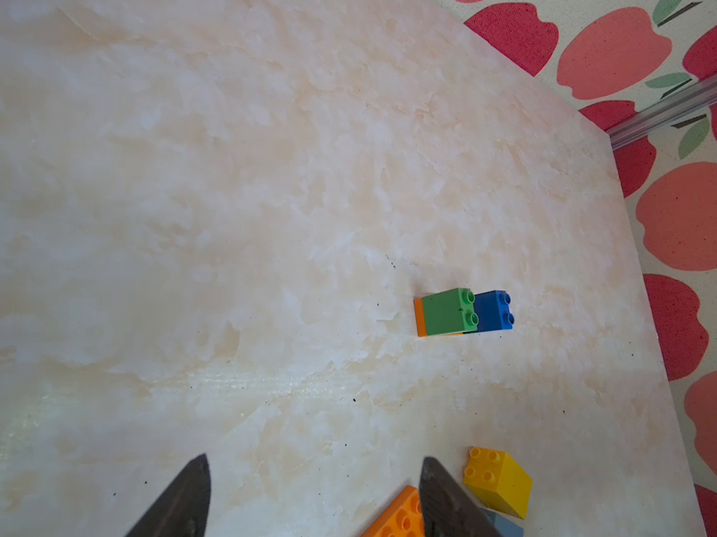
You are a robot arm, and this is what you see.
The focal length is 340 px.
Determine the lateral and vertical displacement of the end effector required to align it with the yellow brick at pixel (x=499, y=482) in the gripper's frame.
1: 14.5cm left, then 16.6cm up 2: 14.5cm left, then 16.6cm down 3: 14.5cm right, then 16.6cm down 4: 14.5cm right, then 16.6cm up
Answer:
3: 14.5cm right, then 16.6cm down
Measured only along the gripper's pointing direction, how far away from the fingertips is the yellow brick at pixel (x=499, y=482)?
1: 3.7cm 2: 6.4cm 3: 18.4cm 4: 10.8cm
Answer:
4: 10.8cm
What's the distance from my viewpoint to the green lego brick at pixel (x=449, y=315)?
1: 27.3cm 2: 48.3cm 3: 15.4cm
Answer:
1: 27.3cm
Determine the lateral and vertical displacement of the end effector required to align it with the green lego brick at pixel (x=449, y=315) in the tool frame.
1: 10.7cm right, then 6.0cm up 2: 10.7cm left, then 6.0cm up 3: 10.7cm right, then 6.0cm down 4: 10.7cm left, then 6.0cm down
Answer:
3: 10.7cm right, then 6.0cm down
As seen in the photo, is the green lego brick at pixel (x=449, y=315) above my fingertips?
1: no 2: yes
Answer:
2: yes
